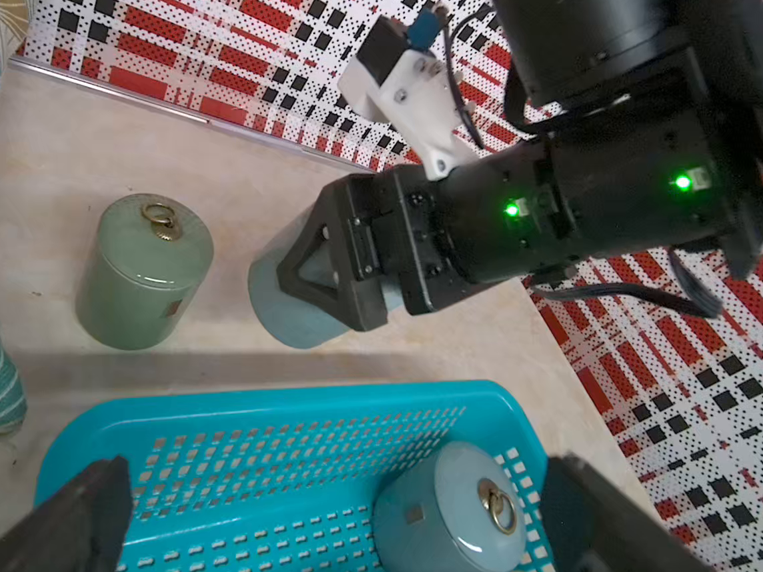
If the green canister at (151, 251) and the grey canister at (449, 528) were accidentally swapped, on which side of the green canister at (151, 251) would the grey canister at (449, 528) then be, right or left? Format: JSON Answer: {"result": "left"}
If y grows downward from the top of the photo, does the grey canister at (449, 528) have a bigger y than the green canister at (151, 251)? Format: JSON Answer: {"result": "yes"}
Suppose the green canister at (151, 251) gets carried past the grey canister at (449, 528) to its far side. Would it go left or right across the image? Format: JSON Answer: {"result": "right"}
